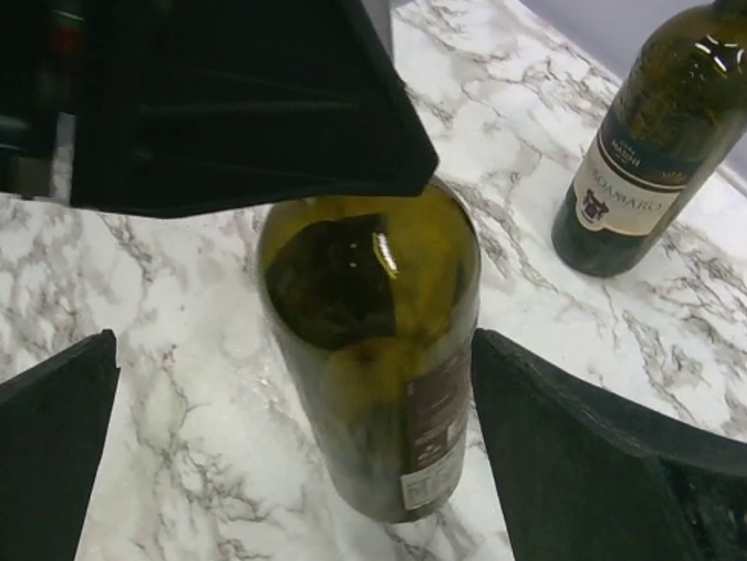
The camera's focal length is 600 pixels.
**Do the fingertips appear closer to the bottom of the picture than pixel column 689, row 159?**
Yes.

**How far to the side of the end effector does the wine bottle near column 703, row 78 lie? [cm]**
It comes to 21.5 cm right.

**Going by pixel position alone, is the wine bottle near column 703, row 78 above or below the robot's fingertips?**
In the image, the wine bottle near column 703, row 78 is above the robot's fingertips.

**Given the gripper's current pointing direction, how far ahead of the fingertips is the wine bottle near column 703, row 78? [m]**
Still 0.200 m.

